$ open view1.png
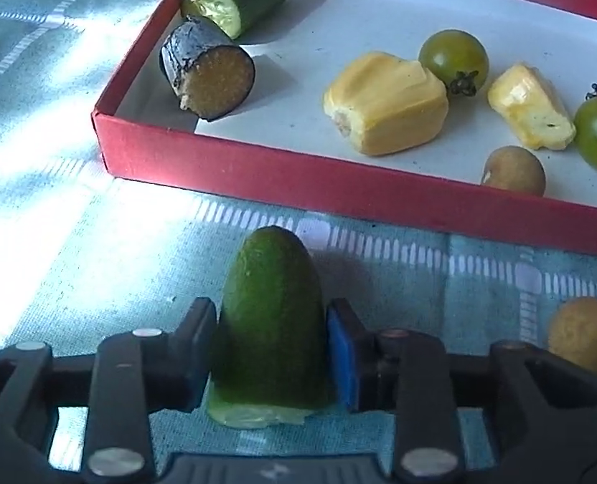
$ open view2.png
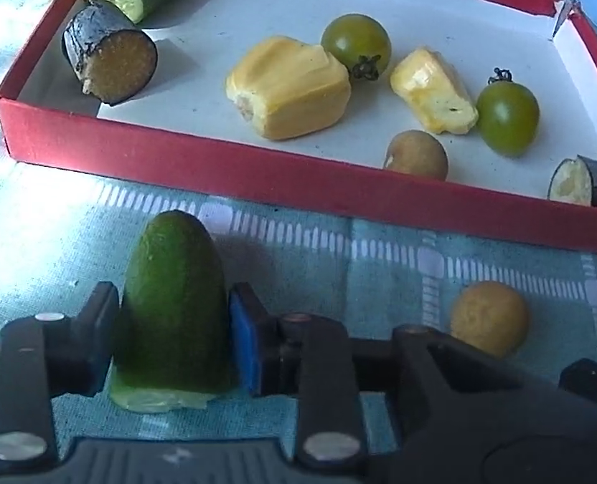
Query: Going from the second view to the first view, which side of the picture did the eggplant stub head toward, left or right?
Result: right
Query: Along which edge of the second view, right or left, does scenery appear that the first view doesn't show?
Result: right
